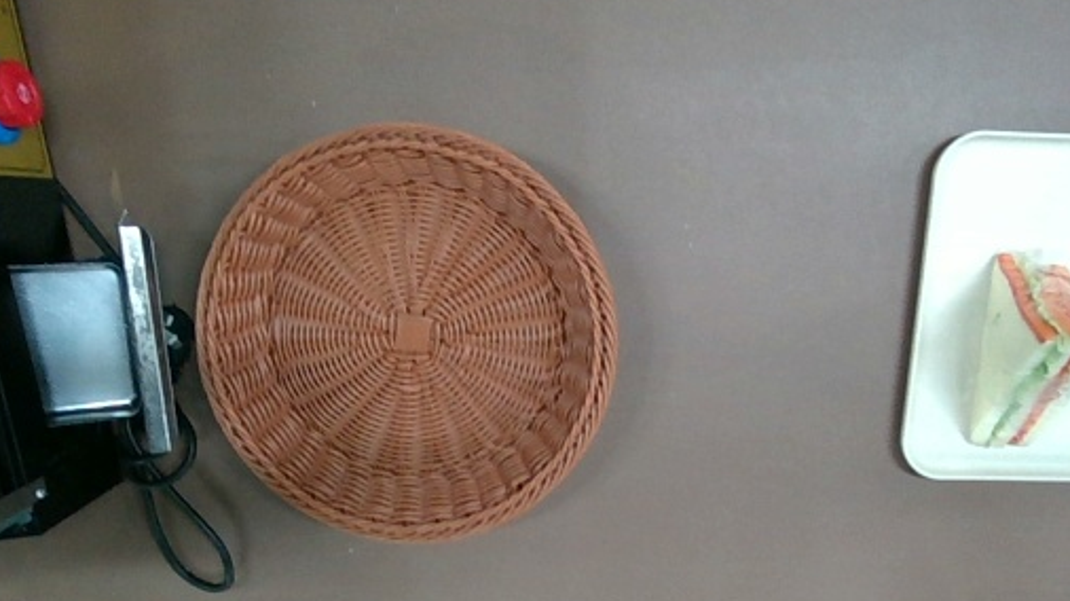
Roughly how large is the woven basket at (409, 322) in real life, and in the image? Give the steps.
Actual size ≈ 29.0 cm
Opposite edges: (197, 333), (616, 333)
Size in pixels = 616 - 197 = 419 px
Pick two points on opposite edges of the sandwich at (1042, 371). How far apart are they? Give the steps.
Actual size ≈ 12.8 cm
Opposite edges: (1033, 436), (1059, 264)
Size in pixels = sqrt((1059 - 1033)^2 + (436 - 264)^2) = 174 px
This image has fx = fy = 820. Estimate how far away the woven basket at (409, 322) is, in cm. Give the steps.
Depth = focal length * actual size / size in pixels = 820 * 29.0 / 419 = 56.8 cm
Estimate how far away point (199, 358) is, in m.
0.575
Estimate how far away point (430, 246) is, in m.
0.592
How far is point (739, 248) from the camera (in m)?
0.614
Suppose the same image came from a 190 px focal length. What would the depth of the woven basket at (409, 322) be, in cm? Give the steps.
Depth = focal length * actual size / size in pixels = 190 * 29.0 / 419 = 13.2 cm
